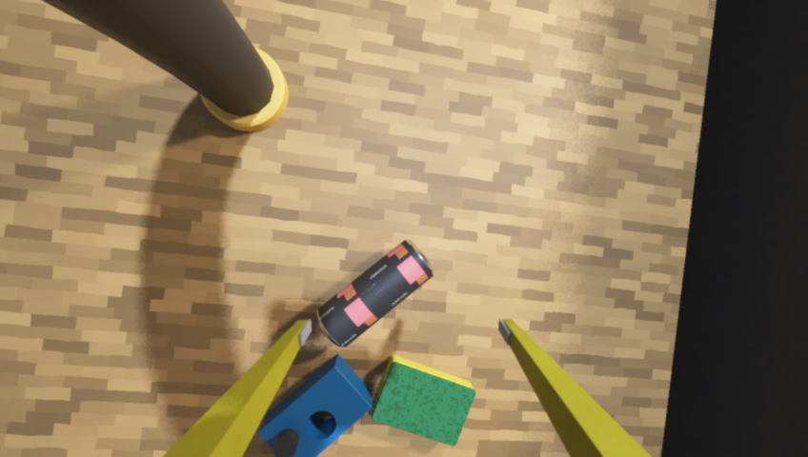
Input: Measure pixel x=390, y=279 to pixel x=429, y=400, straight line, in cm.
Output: About 15.9 centimeters.
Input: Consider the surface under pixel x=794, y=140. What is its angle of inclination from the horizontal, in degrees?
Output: About 90 degrees.
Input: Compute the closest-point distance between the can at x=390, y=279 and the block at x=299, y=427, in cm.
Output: About 2.2 centimeters.
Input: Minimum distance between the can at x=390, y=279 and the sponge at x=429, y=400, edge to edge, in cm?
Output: About 5.2 centimeters.
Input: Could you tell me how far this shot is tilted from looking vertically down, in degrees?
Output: About 7 degrees.
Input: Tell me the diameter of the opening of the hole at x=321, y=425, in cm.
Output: About 3.2 centimeters.
